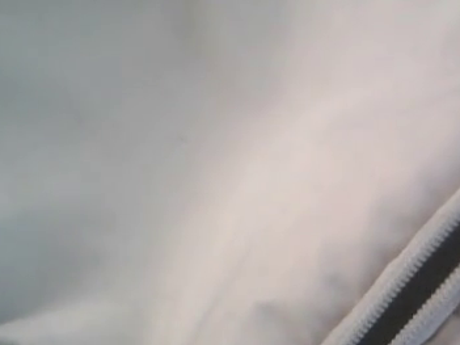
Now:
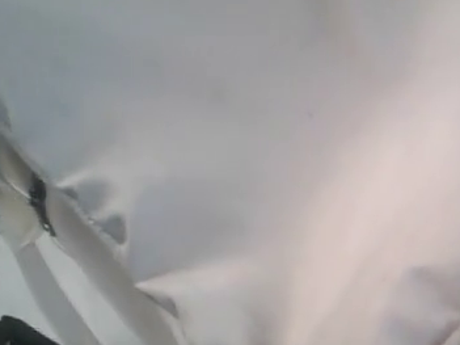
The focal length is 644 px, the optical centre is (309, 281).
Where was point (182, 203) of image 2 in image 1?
[34, 237]
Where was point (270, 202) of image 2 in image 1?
[132, 237]
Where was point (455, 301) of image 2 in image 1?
[301, 339]
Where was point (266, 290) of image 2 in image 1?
[123, 332]
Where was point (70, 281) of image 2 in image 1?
out of view
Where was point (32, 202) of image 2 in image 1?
out of view
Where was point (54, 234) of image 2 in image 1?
out of view
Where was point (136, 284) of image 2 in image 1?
out of view
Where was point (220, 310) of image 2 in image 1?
out of view
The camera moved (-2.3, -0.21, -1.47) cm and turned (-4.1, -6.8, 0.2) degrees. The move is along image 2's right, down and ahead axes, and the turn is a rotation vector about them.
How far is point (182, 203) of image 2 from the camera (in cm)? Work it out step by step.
In image 1: (34, 237)
Lens distortion: small
Without the rotation = (34, 237) rotated by (4.1, 6.8, -0.2) degrees = (119, 194)
Shift in x = 119 - 182 = -63 px
Pixels from centre = 119 - 309 = -190 px
Depth = (focal length × move right - pixels from centre × move ahead) / shift = (644 × (-2.3) - (-190) × (-1.47)) / (-63) = (-1481.2 - 279.3) / (-63) = -1760.5 / (-63) = 27.9 cm
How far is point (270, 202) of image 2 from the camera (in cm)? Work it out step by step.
In image 1: (132, 237)
Lens distortion: small
Without the rotation = (132, 237) rotated by (4.1, 6.8, -0.2) degrees = (211, 193)
Shift in x = 211 - 270 = -59 px
Pixels from centre = 211 - 309 = -98 px
Depth = (focal length × move right - pixels from centre × move ahead) / shift = (644 × (-2.3) - (-98) × (-1.47)) / (-59) = (-1481.2 - 144.06) / (-59) = -1625.26 / (-59) = 27.5 cm
